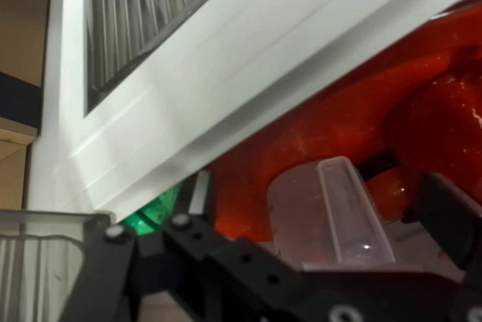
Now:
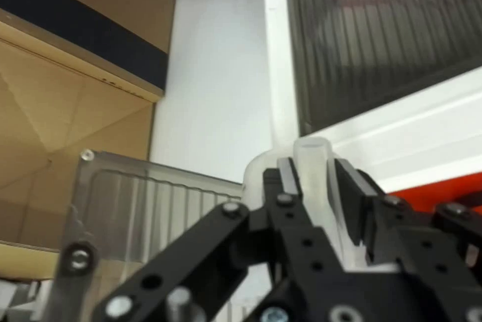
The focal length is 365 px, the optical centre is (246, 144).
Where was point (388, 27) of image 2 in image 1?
out of view
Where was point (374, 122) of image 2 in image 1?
[171, 52]
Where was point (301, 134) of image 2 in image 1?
[86, 110]
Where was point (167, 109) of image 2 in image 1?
[42, 150]
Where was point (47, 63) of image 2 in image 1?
out of view
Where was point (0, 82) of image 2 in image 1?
out of view
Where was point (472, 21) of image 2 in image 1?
out of view
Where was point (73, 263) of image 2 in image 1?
out of view
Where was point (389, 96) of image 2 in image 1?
[190, 8]
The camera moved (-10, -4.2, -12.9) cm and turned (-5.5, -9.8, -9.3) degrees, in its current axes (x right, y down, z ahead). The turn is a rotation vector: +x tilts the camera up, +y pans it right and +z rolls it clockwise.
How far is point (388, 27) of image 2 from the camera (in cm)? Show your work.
Match in image 1: out of view, so can't triangulate
Estimated depth: about 32.1 cm
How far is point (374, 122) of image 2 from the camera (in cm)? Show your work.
Match in image 1: (171, 52)
Lens distortion: small
With the camera's turn undone = (171, 52) rotated by (5.5, 9.8, 9.3) degrees = (252, 10)
Parallax in x = 252 - 374 = -122 px
Pixels from centre = 252 - 246 = 6 px
Depth = (focal length * move right - pixels from centre * move ahead) / parallax = (365 * (-10) - 6 * (-12.9)) / (-122) = (-3650 - (-77.4)) / (-122) = -3572.6 / (-122) = 29.3 cm
